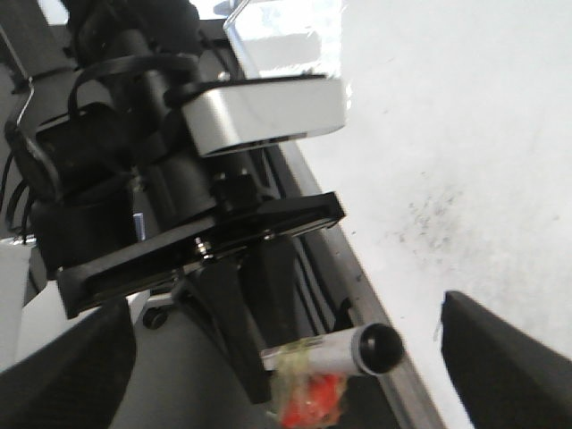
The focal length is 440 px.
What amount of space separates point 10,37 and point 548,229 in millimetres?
411

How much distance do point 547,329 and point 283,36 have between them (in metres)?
0.526

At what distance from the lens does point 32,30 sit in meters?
0.361

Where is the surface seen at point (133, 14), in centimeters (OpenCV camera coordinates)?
(-8.4, -10.3, 23.9)

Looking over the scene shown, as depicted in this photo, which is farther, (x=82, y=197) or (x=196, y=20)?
(x=82, y=197)

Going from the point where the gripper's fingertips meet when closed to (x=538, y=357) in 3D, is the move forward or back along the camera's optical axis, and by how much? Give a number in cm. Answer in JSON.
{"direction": "back", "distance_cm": 3.6}

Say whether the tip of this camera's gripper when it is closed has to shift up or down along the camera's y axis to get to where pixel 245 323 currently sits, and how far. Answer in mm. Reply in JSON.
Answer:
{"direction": "down", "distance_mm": 23}

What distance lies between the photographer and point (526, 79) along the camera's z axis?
1.039 ft

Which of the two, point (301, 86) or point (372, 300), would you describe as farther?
point (372, 300)

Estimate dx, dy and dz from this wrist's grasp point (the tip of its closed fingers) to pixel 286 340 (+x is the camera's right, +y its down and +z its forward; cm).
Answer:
(-0.2, 3.3, 9.3)

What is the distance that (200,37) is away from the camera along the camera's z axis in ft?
0.985

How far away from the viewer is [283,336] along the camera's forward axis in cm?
21.3

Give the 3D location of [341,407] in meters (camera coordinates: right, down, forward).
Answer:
(0.020, 0.078, 0.170)

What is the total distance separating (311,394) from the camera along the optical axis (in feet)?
0.561

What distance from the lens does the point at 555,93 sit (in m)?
0.296

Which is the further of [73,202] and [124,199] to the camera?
[124,199]

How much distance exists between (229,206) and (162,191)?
0.034 m

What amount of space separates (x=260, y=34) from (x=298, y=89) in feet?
1.865

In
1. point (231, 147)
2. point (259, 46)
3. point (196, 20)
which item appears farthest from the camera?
point (259, 46)

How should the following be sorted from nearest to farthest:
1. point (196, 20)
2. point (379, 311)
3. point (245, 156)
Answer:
point (245, 156) → point (196, 20) → point (379, 311)

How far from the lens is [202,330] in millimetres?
215

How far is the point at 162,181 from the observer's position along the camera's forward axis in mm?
216

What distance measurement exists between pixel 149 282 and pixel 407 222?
0.203m

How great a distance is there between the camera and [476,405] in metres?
0.096

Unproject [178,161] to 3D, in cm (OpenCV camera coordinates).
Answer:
(-5.5, -2.2, 21.6)

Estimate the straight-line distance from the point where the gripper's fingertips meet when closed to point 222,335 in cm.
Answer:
9.5

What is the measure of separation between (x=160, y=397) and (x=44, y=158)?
1.013 meters
